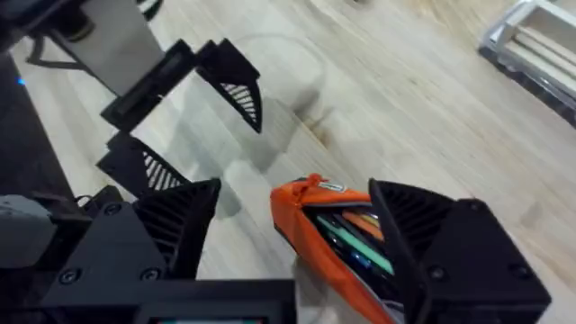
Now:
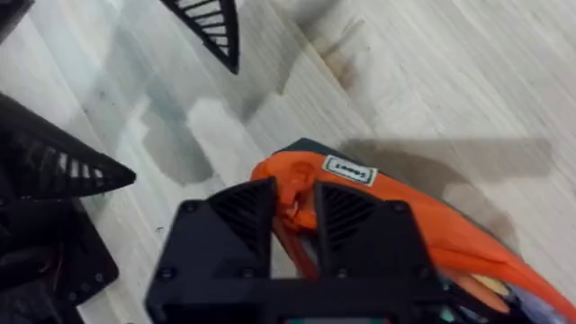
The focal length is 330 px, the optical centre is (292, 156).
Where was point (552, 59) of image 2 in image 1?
[441, 120]
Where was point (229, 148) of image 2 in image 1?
[252, 190]
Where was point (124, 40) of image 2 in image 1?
[184, 130]
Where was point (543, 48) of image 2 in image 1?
[435, 114]
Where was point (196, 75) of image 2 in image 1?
[231, 146]
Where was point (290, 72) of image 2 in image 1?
[291, 140]
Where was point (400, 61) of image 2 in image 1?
[357, 128]
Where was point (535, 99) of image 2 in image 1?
[436, 142]
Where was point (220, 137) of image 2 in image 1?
[246, 183]
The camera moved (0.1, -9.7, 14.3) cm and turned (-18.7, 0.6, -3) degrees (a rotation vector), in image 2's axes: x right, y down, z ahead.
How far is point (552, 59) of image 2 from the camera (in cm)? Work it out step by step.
Match in image 1: (441, 120)
Lens distortion: small
Without the rotation = (441, 120) rotated by (18.7, -0.6, 3) degrees = (455, 12)
Parallax in x = 455 - 552 = -97 px
Pixels from centre = 455 - 292 = 163 px
Depth = (focal length * move right - pixels from centre * move ahead) / parallax = (330 * 0.1 - 163 * 14.3) / (-97) = (33 - 2330.9) / (-97) = -2297.9 / (-97) = 23.7 cm
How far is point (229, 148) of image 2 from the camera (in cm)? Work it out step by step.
Match in image 1: (252, 190)
Lens distortion: small
Without the rotation = (252, 190) rotated by (18.7, -0.6, 3) degrees = (249, 79)
Parallax in y = 79 - 148 = -69 px
Pixels from centre = 79 - 156 = -77 px
Depth = (focal length * move down - pixels from centre * move ahead) / parallax = (330 * (-9.7) - (-77) * 14.3) / (-69) = (-3201 - (-1101.1)) / (-69) = -2099.9 / (-69) = 30.4 cm
